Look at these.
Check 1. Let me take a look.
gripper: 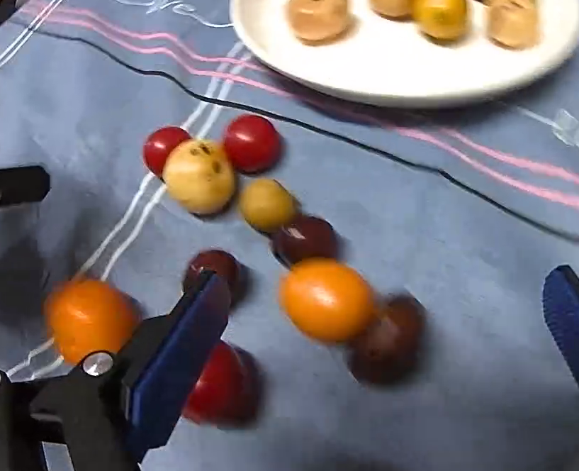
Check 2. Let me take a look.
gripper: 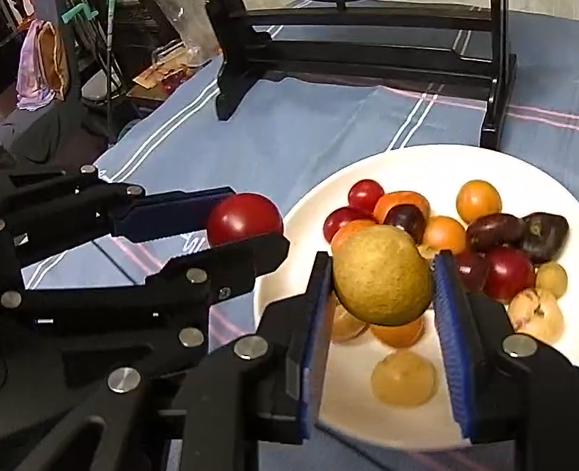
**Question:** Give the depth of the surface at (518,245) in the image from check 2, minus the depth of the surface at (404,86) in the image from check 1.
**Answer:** 40 mm

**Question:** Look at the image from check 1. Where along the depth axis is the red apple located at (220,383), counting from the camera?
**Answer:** Approximately 163 mm

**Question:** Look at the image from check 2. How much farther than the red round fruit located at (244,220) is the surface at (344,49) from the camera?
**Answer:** Approximately 285 mm

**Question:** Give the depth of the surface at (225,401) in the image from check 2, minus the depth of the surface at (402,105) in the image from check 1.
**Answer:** -137 mm

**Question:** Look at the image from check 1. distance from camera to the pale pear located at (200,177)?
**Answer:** Approximately 212 mm

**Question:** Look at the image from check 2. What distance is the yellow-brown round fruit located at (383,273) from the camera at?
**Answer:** Approximately 104 mm

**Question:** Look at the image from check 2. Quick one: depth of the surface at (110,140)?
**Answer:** Approximately 1928 mm

